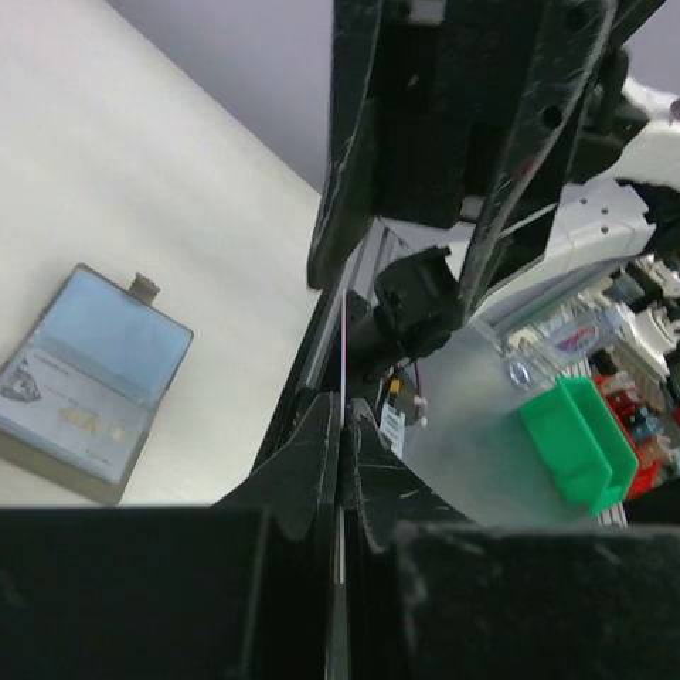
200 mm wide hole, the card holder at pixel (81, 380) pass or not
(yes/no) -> yes
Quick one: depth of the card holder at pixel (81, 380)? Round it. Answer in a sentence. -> The card holder at pixel (81, 380) is at a depth of 38 cm.
